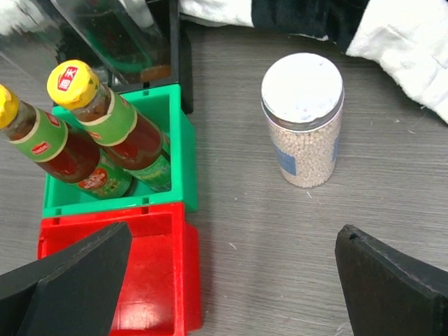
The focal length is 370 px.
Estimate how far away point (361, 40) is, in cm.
33.4
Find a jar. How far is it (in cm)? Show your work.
Location: (303, 88)
Opposite edges: (268, 120), (340, 120)
Apparent size = 340 - 268 = 72 px
Actual size ≈ 5.2 cm
Distance from the camera = focal length · actual size / apparent size = 370 · 5.2 / 72 = 26.7 cm
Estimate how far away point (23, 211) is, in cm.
44.9
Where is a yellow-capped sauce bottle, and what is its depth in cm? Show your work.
Location: (131, 138)
Opposite edges: (99, 144), (132, 106)
Apparent size = √((132 - 99)² + (144 - 106)²) = 50 px
Actual size ≈ 4.0 cm
Distance from the camera = focal length · actual size / apparent size = 370 · 4.0 / 50 = 29.6 cm
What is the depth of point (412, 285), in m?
0.086
